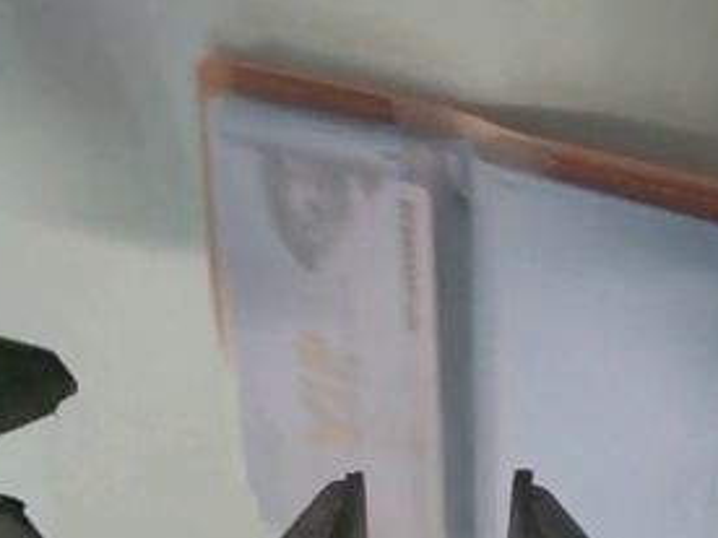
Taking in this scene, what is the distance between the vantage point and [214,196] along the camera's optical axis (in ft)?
0.78

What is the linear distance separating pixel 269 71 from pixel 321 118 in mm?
29

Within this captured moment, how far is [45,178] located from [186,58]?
9.2 centimetres

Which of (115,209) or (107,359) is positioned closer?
(115,209)

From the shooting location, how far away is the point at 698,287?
15.9 cm

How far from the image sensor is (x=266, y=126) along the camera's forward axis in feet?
0.72

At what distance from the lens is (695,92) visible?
0.535 ft

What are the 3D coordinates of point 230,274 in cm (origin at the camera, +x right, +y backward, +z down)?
(-2.7, -24.2, 0.2)

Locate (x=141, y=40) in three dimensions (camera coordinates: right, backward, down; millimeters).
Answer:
(-50, -275, -53)

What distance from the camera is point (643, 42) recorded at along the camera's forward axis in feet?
0.55

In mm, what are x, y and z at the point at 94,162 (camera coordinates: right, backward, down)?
(-70, -310, -28)

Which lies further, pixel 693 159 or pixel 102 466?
pixel 102 466

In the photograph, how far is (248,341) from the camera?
246 mm

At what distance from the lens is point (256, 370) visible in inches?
9.70

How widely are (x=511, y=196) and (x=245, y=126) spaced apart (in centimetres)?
6.5

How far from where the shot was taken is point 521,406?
0.624 ft

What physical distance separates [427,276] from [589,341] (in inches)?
1.39

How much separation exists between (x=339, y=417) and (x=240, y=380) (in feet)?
0.11

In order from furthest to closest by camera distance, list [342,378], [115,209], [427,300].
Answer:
[115,209] → [342,378] → [427,300]

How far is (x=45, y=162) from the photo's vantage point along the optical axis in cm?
33.3

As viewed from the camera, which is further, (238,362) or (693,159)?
(238,362)

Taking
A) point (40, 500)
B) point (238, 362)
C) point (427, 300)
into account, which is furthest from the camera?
point (40, 500)
